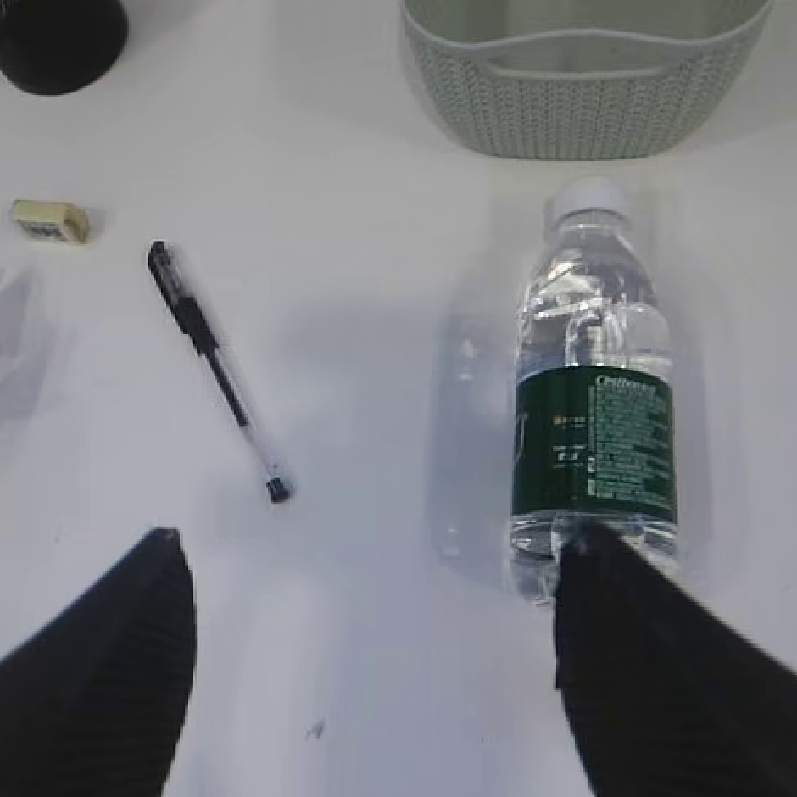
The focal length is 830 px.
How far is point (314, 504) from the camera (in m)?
0.369
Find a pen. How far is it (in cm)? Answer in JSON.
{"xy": [190, 317], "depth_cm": 40.5}
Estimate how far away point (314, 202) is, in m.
0.425
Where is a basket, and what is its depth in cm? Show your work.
Location: (563, 80)
Opposite edges: (424, 79), (735, 79)
Size in the image = 735 - 424 = 311 px
Physical size ≈ 12.8 cm
Distance = focal length · physical size / size in the image = 830 · 12.8 / 311 = 34.2 cm
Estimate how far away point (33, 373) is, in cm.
41.6
